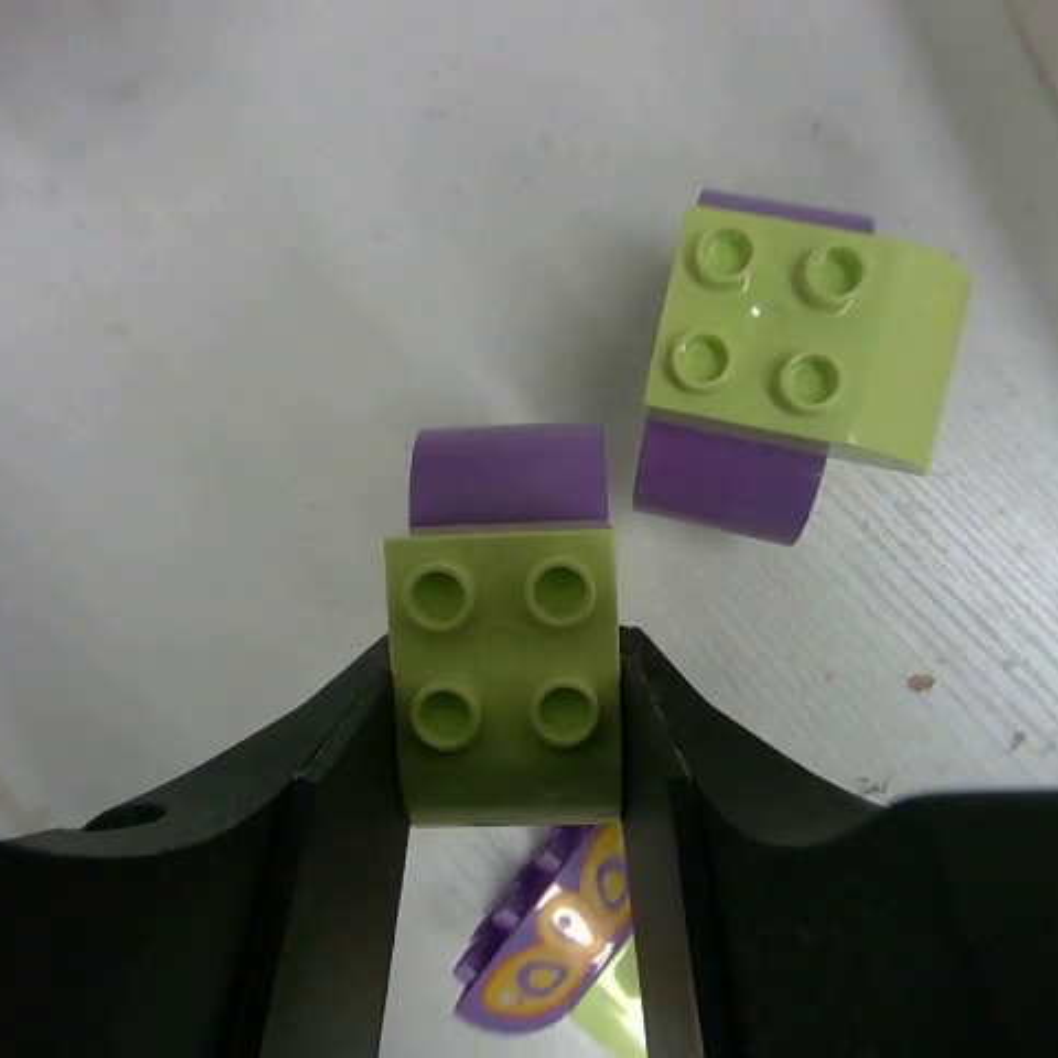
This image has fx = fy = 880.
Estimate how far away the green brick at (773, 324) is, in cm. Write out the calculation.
True size ≈ 4.6 cm
Endpoints: (667, 300), (950, 366)
Apparent size = √((950 - 667)² + (366 - 300)²) = 291 px
Depth = focal length × true size / apparent size = 880 × 4.6 / 291 = 13.9 cm
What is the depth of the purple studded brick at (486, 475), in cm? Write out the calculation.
True size ≈ 3.1 cm
Endpoints: (411, 478), (605, 471)
Apparent size = √((605 - 411)² + (478 - 471)²) = 194 px
Depth = focal length × true size / apparent size = 880 × 3.1 / 194 = 14.1 cm
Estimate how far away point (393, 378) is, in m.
0.22
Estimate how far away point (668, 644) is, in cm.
20.8
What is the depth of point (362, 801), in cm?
9.8
